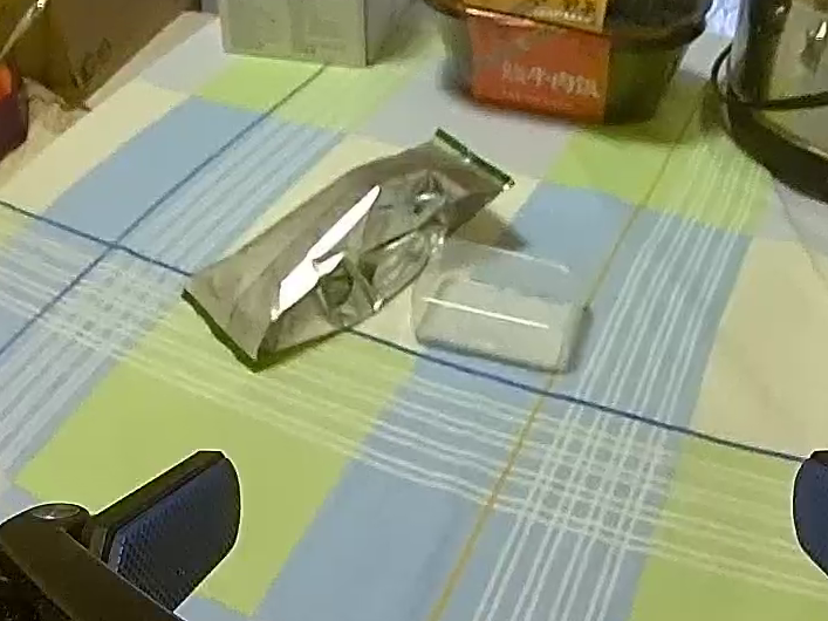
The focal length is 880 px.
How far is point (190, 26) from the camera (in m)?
1.51
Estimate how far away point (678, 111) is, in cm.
66.8
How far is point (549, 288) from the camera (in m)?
0.51
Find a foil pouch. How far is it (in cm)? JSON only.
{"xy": [347, 263], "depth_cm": 46.7}
